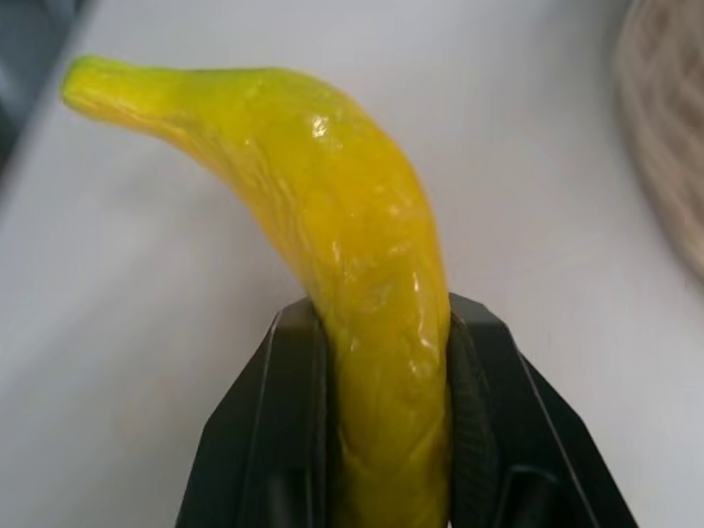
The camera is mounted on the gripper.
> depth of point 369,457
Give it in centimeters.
6.9 cm
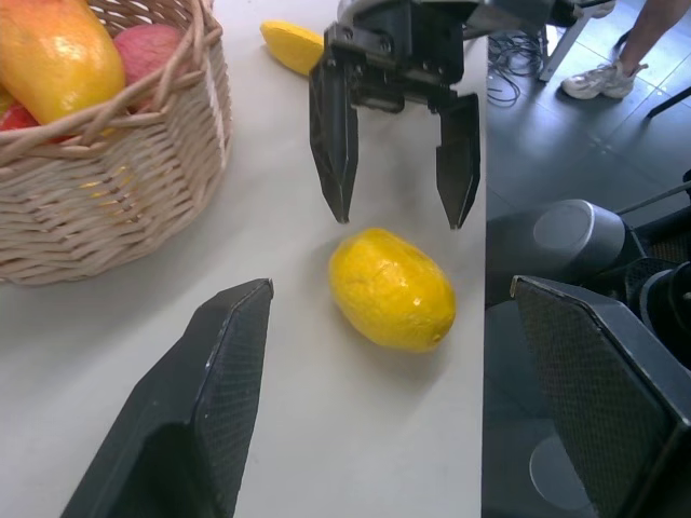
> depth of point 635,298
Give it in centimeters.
32.3 cm
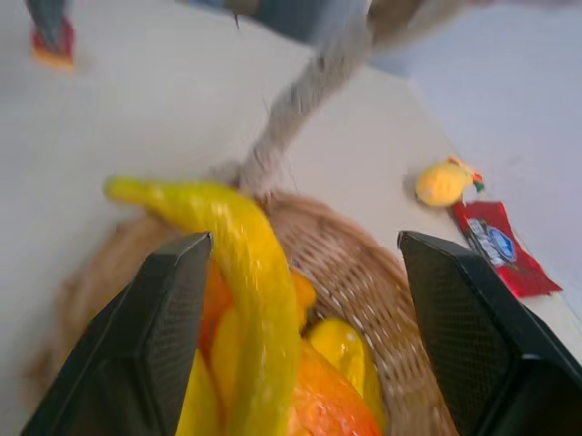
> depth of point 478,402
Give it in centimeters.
6.4 cm
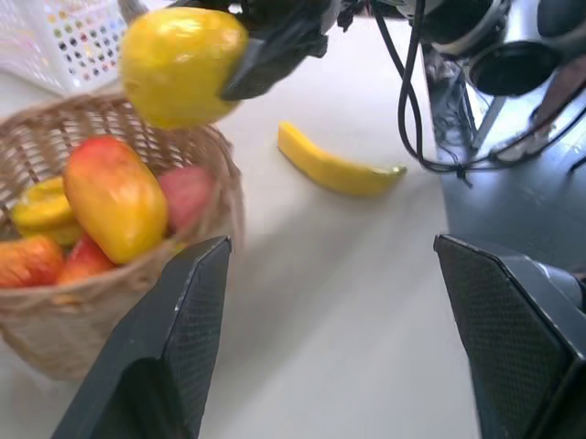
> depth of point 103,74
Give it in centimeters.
48.0 cm
